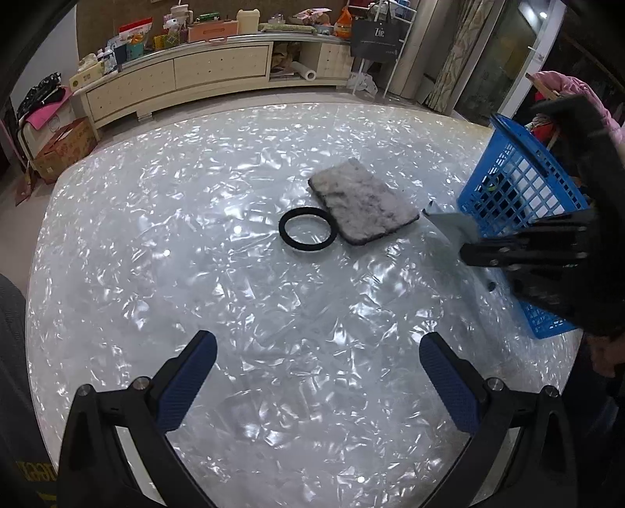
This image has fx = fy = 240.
**Tell me the distance between the camera and the cloth near column 453, row 225. A rough figure will do. Reply in plain English.**
Approximately 19 cm.

**How far is the table near column 176, row 235 from where the picture was taken? A rough figure will do. Reply in plain English.**
18 cm or so.

**Which is further into the scene, the long cream sideboard near column 195, row 74 or the surface at column 231, row 152? Reply in plain English.**
The long cream sideboard near column 195, row 74 is farther.

**Guess how far the basket near column 508, row 188 is from the lens. A rough figure will do. Reply in plain English.**
Depth: 18 cm.

